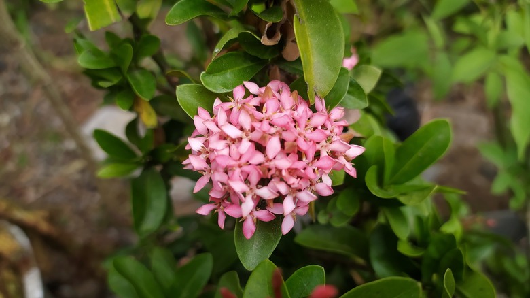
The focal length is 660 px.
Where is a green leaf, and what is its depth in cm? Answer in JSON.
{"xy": [334, 240], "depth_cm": 40.4}
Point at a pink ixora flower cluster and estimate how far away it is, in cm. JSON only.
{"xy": [268, 154], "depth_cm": 31.2}
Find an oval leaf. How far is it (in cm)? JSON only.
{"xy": [148, 201], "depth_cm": 40.8}
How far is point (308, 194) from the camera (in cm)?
31.7
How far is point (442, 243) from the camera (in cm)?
37.9
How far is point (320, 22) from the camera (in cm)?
33.8
